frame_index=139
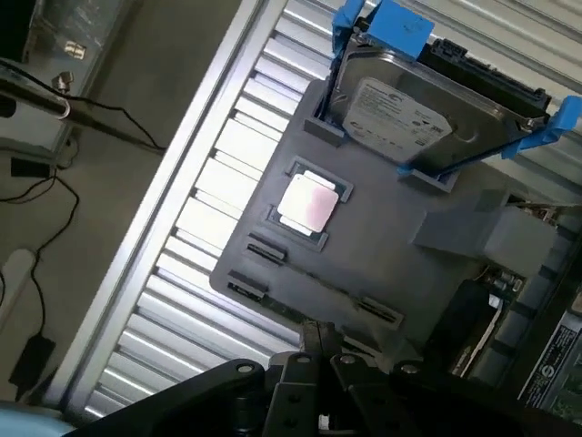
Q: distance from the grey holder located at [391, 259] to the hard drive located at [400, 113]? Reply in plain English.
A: Just about 14.1 cm.
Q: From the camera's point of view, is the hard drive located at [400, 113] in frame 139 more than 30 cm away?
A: no
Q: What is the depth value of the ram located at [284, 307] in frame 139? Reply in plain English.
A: Depth: 31.2 cm.
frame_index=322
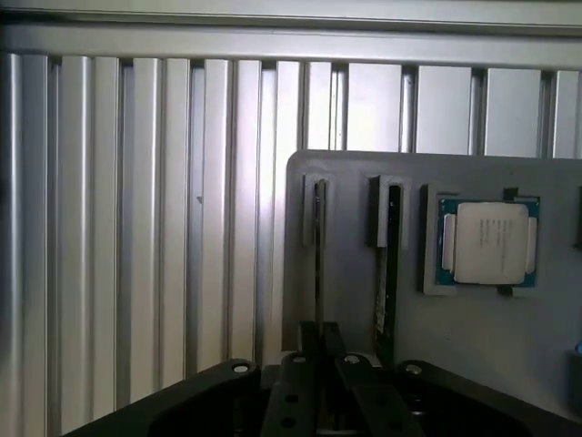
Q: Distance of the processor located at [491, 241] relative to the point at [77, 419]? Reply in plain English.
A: Close to 25.0 cm.
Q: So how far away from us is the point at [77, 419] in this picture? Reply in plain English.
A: 20.5 cm.
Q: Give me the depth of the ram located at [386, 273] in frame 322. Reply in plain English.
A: About 17.9 cm.
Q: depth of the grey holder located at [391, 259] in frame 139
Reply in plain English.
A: I'd estimate 31.2 cm.
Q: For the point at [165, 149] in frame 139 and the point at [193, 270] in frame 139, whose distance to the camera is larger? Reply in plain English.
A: The point at [165, 149] in frame 139.
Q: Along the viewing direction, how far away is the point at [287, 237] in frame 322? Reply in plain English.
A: The camera is 19.7 cm from the point at [287, 237] in frame 322.
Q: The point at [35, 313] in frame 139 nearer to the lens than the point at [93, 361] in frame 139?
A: no
